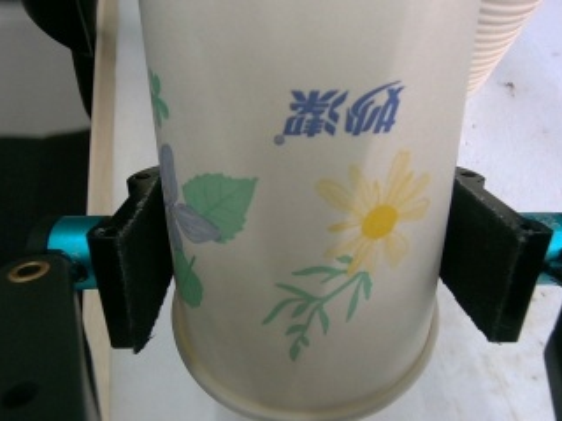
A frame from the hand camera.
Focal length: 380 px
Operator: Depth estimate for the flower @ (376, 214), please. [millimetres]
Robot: Approx. 73 mm.
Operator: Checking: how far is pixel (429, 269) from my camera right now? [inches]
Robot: Approx. 3.5 in.
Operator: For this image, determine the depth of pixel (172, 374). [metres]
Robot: Approx. 0.157 m.
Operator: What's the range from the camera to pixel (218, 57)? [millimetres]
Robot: Approx. 61 mm.
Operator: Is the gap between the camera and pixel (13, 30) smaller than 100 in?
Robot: Yes.
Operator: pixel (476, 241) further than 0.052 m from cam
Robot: Yes.
